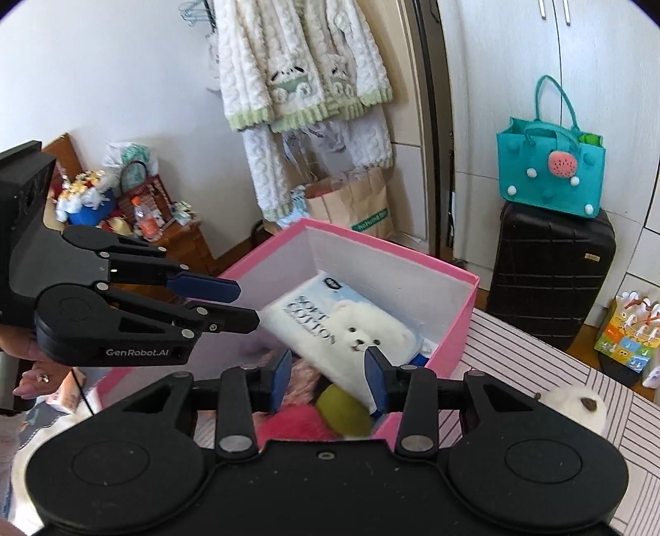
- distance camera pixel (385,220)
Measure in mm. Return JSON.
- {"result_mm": 1144}
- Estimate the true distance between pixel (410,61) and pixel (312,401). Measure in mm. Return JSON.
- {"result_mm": 1057}
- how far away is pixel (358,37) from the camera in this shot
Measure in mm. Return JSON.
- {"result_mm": 722}
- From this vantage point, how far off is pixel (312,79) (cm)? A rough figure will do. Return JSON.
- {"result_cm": 73}
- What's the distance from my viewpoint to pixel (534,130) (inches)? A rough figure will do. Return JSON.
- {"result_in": 21}
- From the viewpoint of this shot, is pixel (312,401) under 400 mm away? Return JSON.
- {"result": true}
